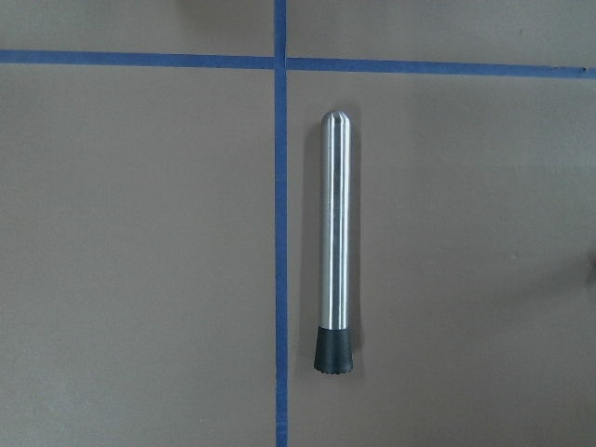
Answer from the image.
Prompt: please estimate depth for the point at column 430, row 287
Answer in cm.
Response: 37.4 centimetres

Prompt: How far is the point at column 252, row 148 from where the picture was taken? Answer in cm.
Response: 35.1 centimetres

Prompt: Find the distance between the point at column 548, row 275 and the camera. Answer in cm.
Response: 38.4 centimetres

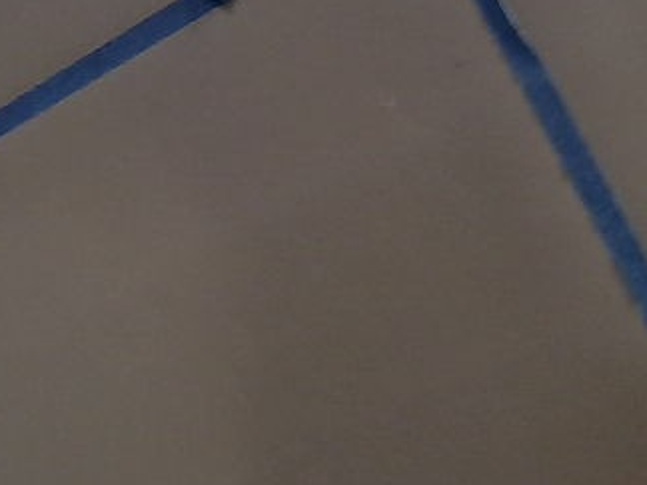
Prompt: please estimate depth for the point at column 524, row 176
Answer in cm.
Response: 31.8 centimetres

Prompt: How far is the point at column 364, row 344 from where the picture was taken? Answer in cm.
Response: 33.6 centimetres

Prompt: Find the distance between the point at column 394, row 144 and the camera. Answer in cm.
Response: 32.3 centimetres

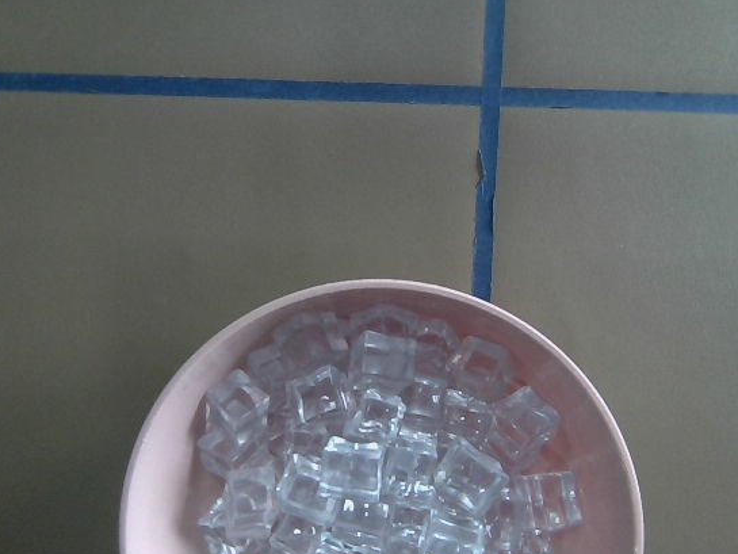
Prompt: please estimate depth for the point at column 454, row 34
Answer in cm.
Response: 33.1 centimetres

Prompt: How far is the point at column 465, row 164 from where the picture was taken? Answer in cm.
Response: 33.2 centimetres

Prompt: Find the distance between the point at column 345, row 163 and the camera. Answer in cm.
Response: 33.5 centimetres

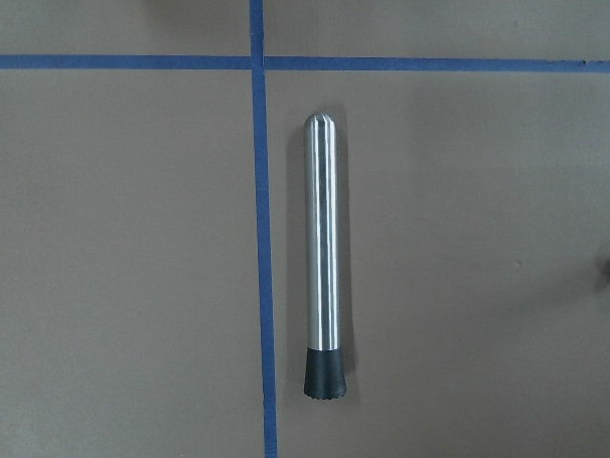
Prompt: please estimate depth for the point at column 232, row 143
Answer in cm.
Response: 34.8 centimetres

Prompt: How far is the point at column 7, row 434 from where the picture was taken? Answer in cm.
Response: 33.8 centimetres

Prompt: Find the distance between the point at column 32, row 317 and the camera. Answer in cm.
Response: 33.6 centimetres

